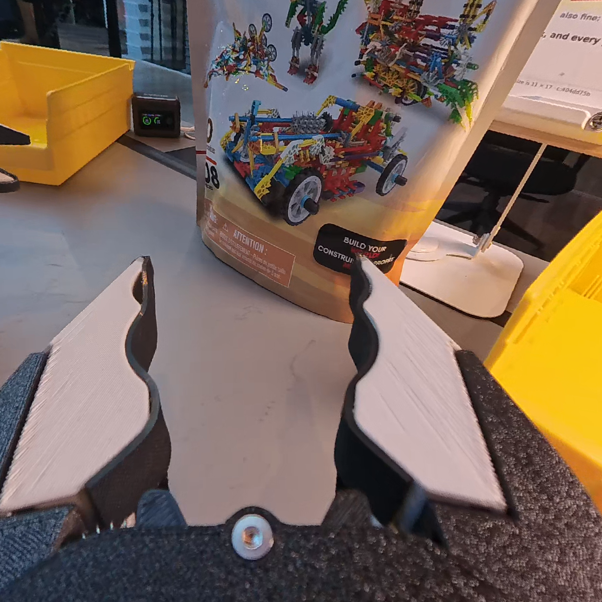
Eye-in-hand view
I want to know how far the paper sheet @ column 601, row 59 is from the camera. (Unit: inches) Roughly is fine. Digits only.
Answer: 11
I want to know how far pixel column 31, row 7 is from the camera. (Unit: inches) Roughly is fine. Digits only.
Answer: 122
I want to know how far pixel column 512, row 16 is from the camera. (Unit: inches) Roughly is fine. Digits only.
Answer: 8
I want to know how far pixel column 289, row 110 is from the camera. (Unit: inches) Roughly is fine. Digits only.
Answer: 10
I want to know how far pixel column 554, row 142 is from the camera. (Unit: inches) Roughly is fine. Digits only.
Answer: 12
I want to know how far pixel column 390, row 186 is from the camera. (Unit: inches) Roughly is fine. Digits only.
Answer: 10
